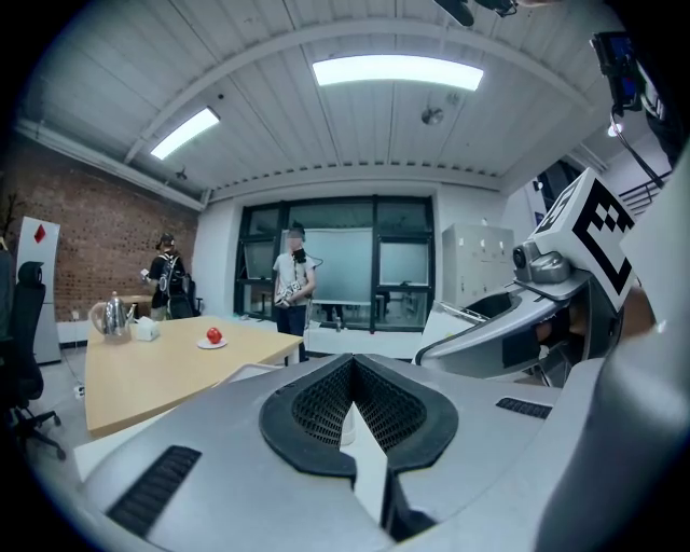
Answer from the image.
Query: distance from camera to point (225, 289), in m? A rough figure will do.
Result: 2.48 m or so.
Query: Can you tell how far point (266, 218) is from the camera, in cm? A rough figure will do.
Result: Approximately 285 cm.
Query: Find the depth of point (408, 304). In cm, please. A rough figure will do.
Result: The depth is 240 cm.
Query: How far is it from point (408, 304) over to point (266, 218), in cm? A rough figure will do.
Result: Around 295 cm.
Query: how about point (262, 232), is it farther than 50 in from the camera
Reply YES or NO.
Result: YES
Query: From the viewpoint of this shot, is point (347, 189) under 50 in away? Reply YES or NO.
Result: NO
